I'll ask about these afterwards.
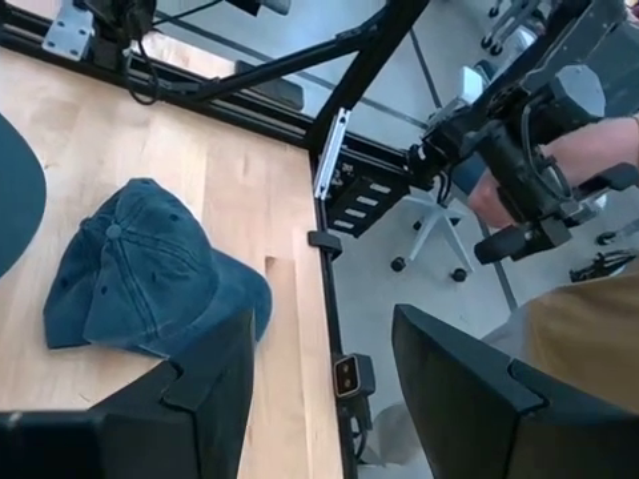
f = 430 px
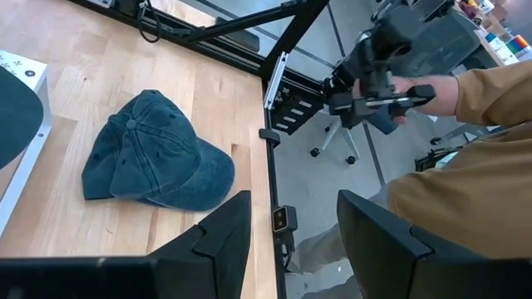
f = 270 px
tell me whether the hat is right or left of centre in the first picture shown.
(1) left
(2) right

1

